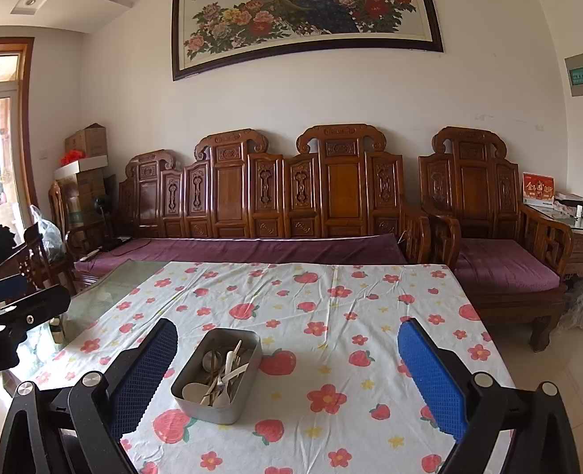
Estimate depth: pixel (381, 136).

approx. 1419 millimetres

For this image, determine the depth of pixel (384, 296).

approx. 723 millimetres

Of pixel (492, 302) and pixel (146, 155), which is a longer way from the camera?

pixel (146, 155)

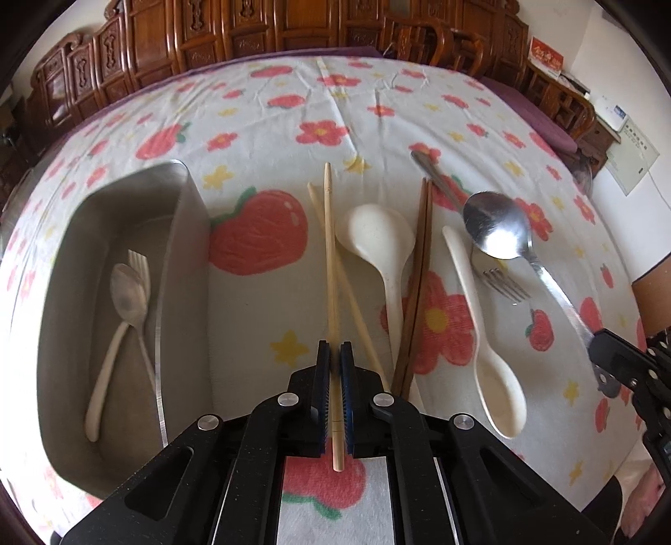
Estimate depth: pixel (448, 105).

approx. 300 millimetres

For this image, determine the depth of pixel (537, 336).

approx. 152 millimetres

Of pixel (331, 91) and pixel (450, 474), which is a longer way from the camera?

pixel (331, 91)

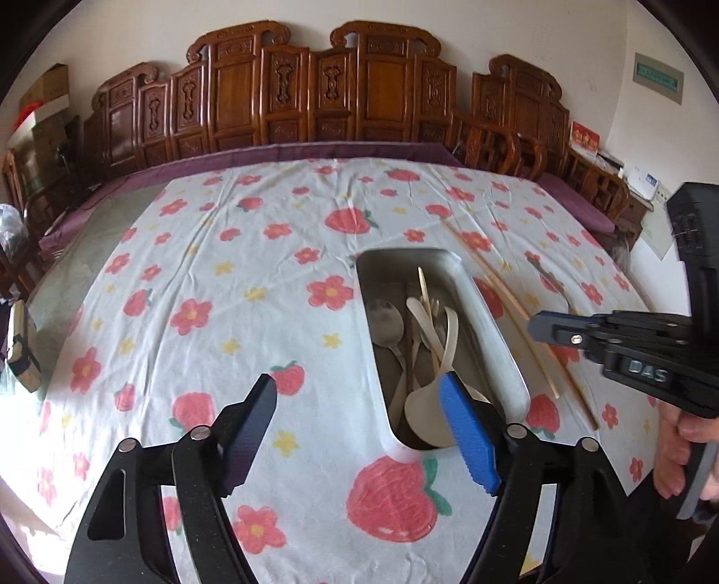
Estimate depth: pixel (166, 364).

approx. 239 millimetres

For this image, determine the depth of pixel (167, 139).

approx. 944 millimetres

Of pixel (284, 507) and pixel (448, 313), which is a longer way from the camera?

pixel (448, 313)

